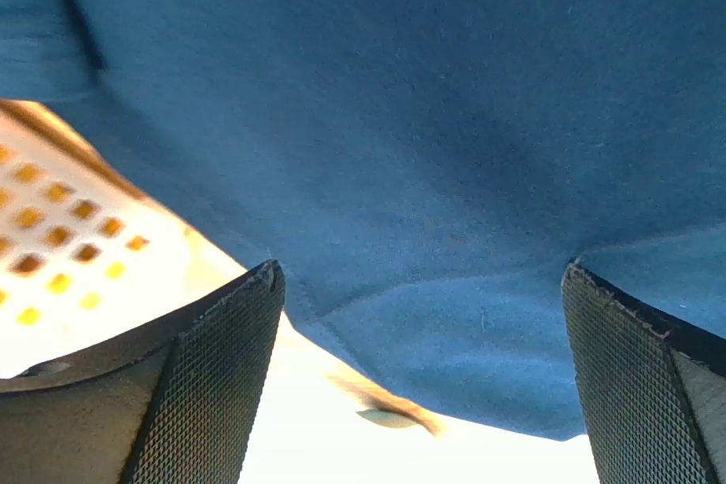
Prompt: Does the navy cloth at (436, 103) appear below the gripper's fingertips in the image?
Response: No.

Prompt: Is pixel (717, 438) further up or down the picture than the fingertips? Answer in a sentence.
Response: Pixel (717, 438) is further down in the picture.

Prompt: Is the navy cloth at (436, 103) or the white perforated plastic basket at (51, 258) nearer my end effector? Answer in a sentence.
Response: The navy cloth is nearer.

